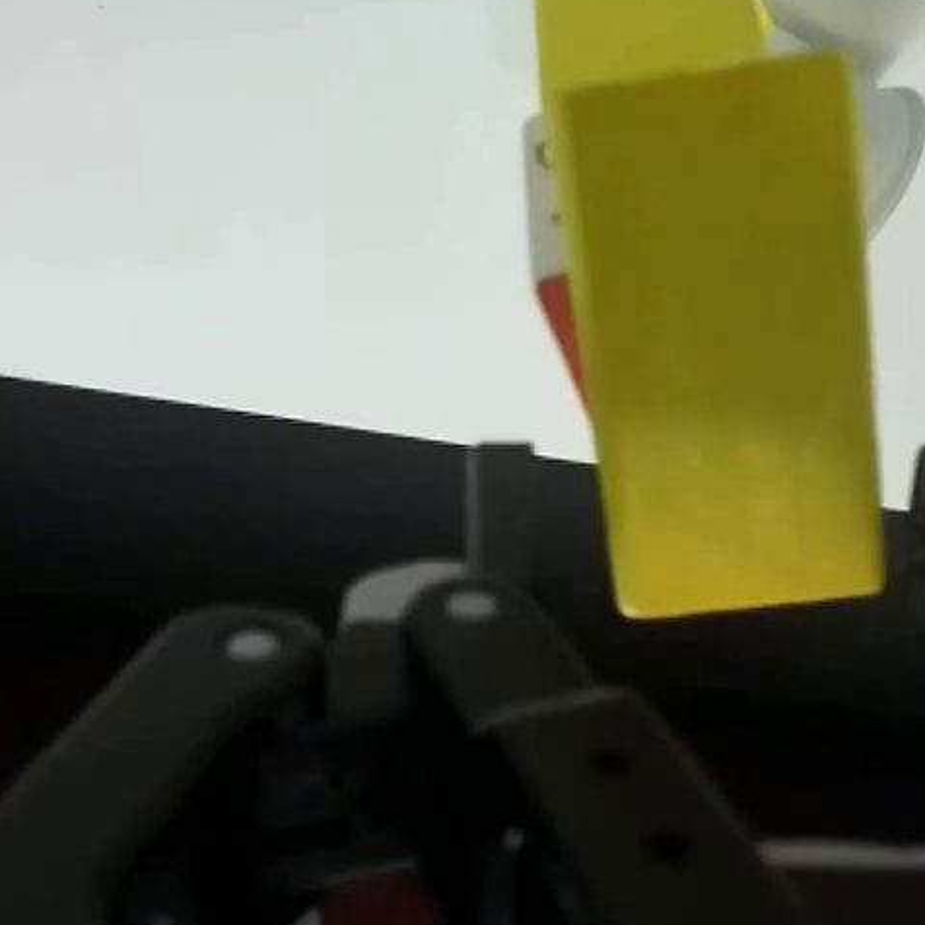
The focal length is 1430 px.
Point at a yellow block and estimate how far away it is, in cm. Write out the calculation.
Location: (731, 337)
Opposite edges: (699, 73), (759, 608)
Size in pixels = sqrt((759 - 699)^2 + (608 - 73)^2) = 538 px
Real size: about 5.8 cm
Depth = focal length * real size / size in pixels = 1430 * 5.8 / 538 = 15.4 cm
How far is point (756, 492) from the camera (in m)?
0.15
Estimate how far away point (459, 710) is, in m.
0.11
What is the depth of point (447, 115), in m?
0.32
